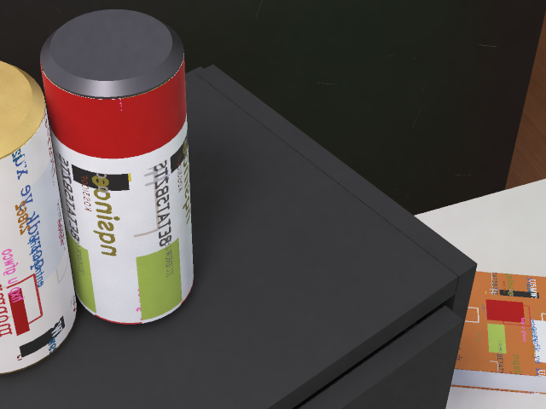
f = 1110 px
Which object has the greater depth, the surface at (90, 331) or the can at (122, 162)? Tell me briefly. Answer: The surface at (90, 331), by depth.
Estimate the camera's range to the surface at (231, 277). Answer in inches. Tell me briefly. Answer: Roughly 20.0 in.
Would you say the surface at (337, 149) sits under 28 in away from the camera? Answer: no
Checking: how far is the surface at (483, 311) from my camera right now? Answer in inches. Tell me briefly. Answer: It's roughly 41.6 in from the lens.
What is the Euclidean distance between the surface at (483, 311) and the can at (122, 162)? Answer in inches. Tell me briefly. Answer: 27.6 in or so.
Work out how far the surface at (274, 256) is from the camera's viewpoint. Answer in inches. Tell me briefly. Answer: Somewhere near 20.3 in.
